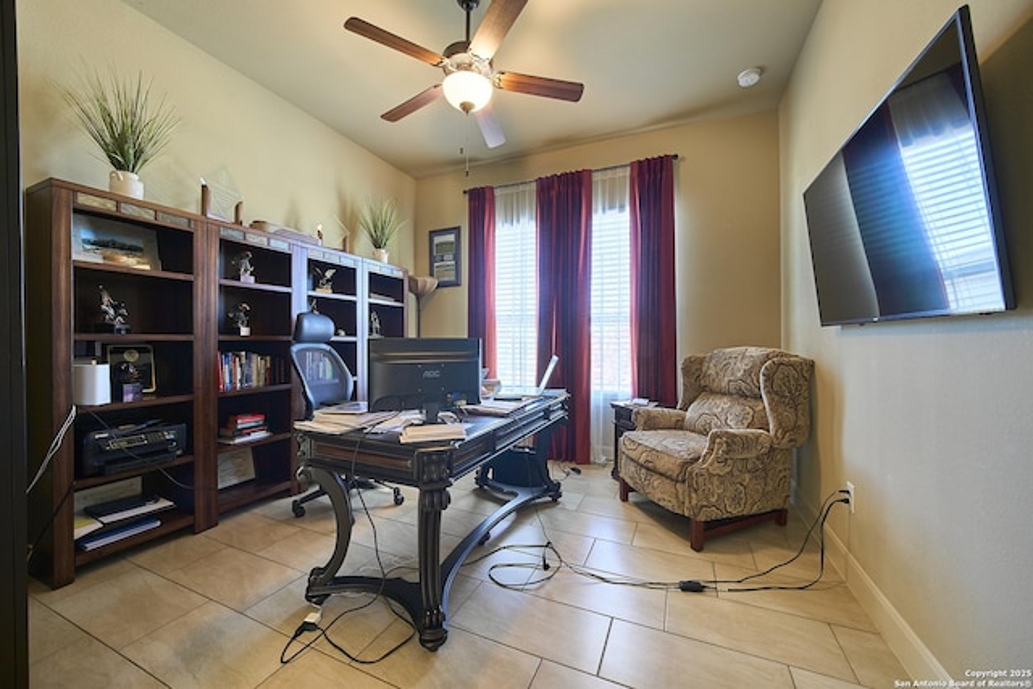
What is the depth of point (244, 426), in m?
2.561
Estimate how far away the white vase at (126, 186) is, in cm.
201.4
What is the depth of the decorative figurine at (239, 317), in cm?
270.0
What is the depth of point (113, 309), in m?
2.037
